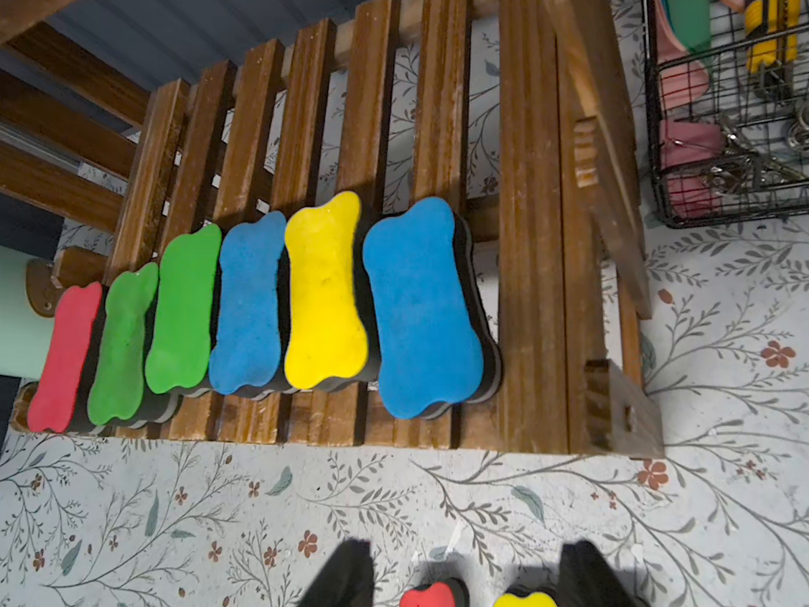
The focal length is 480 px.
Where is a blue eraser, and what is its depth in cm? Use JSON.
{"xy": [249, 347], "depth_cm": 19.9}
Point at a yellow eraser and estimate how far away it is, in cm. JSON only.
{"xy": [330, 350], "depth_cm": 18.0}
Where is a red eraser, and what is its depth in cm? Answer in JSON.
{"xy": [77, 311], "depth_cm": 25.5}
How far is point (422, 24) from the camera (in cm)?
23.7
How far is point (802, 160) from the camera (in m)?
0.29
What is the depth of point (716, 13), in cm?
33.3
